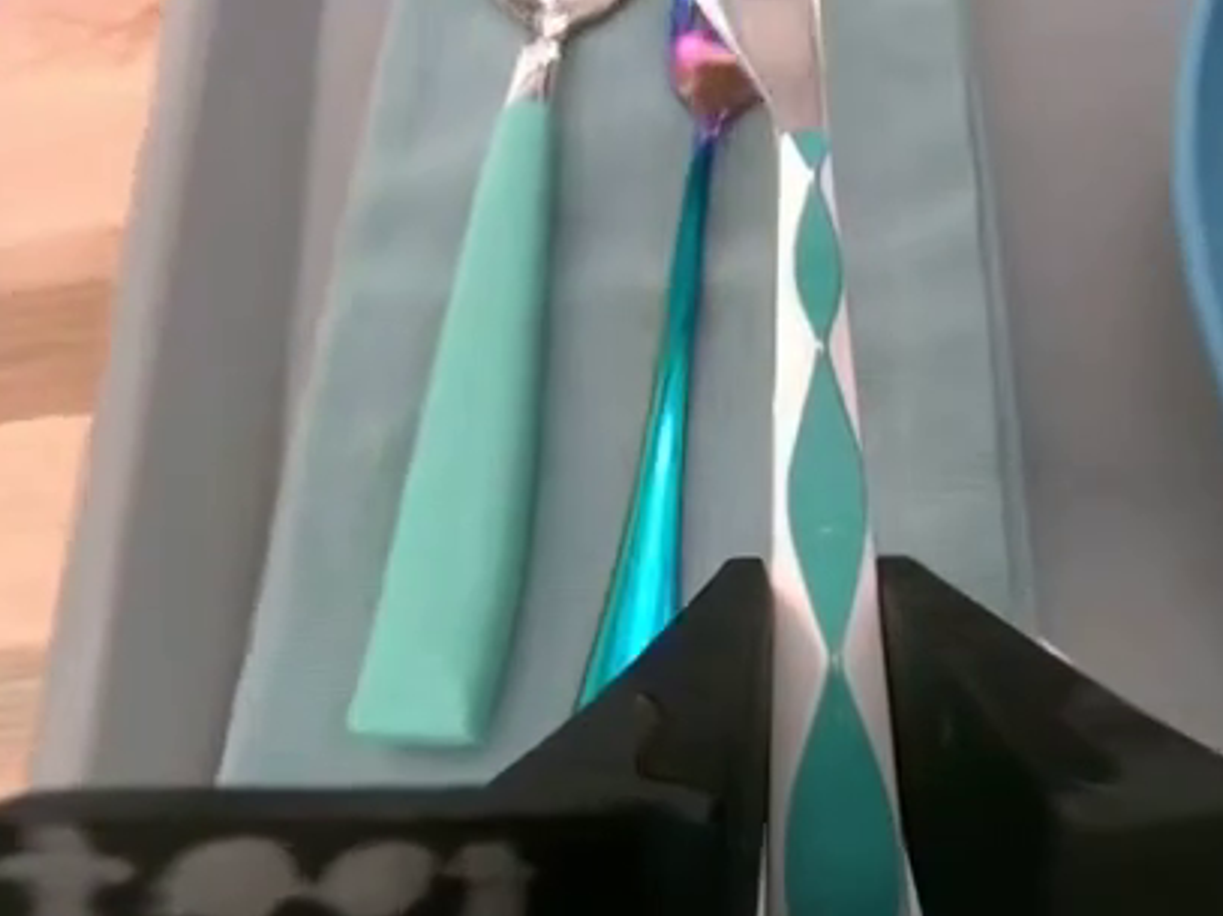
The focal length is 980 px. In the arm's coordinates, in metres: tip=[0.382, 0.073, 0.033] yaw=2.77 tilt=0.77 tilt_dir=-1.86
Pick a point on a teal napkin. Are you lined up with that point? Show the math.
Teal napkin: at (930, 337)
Going straight down, the gripper lands at: (832, 604)
Offset right in the image ~ 0.018 m
Offset up in the image ~ 0.055 m
Image right, in the arm's axes = (cos(yaw), sin(yaw)) = (cos(2.77), sin(2.77)) = (-0.932, 0.363)
Image up, in the arm's axes = (-sin(yaw), cos(yaw)) = (-0.363, -0.932)
Move = offset right * image right + offset up * image up = 0.018 * (-0.932, 0.363) + 0.055 * (-0.363, -0.932) = (-0.037, -0.045) m
New position = tip + move = (0.382, 0.073) + (-0.037, -0.045) = (0.345, 0.028) m
Distance to move = sqrt((-0.037)**2 + (-0.045)**2) = 0.058 m
Lined up (within 0.02 m)? 0.058 >= 0.02, so no
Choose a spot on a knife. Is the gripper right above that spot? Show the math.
Knife: at (812, 400)
Going straight down, the gripper lands at: (832, 604)
Offset right in the image ~ -0.002 m
Offset up in the image ~ 0.019 m
Image right, in the arm's axes = (cos(yaw), sin(yaw)) = (cos(2.77), sin(2.77)) = (-0.932, 0.363)
Image up, in the arm's axes = (-sin(yaw), cos(yaw)) = (-0.363, -0.932)
Move = offset right * image right + offset up * image up = -0.002 * (-0.932, 0.363) + 0.019 * (-0.363, -0.932) = (-0.005, -0.018) m
New position = tip + move = (0.382, 0.073) + (-0.005, -0.018) = (0.377, 0.055) m
Distance to move = sqrt((-0.005)**2 + (-0.018)**2) = 0.019 m
Lined up (within 0.02 m)? 0.019 < 0.02, so yes
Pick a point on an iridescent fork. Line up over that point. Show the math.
Iridescent fork: at (662, 458)
Going straight down, the gripper lands at: (832, 604)
Offset right in the image ~ -0.026 m
Offset up in the image ~ 0.034 m
Image right, in the arm's axes = (cos(yaw), sin(yaw)) = (cos(2.77), sin(2.77)) = (-0.932, 0.363)
Image up, in the arm's axes = (-sin(yaw), cos(yaw)) = (-0.363, -0.932)
Move = offset right * image right + offset up * image up = -0.026 * (-0.932, 0.363) + 0.034 * (-0.363, -0.932) = (0.012, -0.041) m
New position = tip + move = (0.382, 0.073) + (0.012, -0.041) = (0.394, 0.032) m
Distance to move = sqrt(0.012**2 + (-0.041)**2) = 0.043 m
Lined up to begin with (within 0.02 m)? 0.043 >= 0.02, so no
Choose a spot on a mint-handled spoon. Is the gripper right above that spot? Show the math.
Mint-handled spoon: at (482, 427)
Going straight down, the gripper lands at: (832, 604)
Offset right in the image ~ -0.056 m
Offset up in the image ~ 0.039 m
Image right, in the arm's axes = (cos(yaw), sin(yaw)) = (cos(2.77), sin(2.77)) = (-0.932, 0.363)
Image up, in the arm's axes = (-sin(yaw), cos(yaw)) = (-0.363, -0.932)
Move = offset right * image right + offset up * image up = -0.056 * (-0.932, 0.363) + 0.039 * (-0.363, -0.932) = (0.038, -0.057) m
New position = tip + move = (0.382, 0.073) + (0.038, -0.057) = (0.420, 0.016) m
Distance to move = sqrt(0.038**2 + (-0.057)**2) = 0.069 m
Lined up (within 0.02 m)? 0.069 >= 0.02, so no
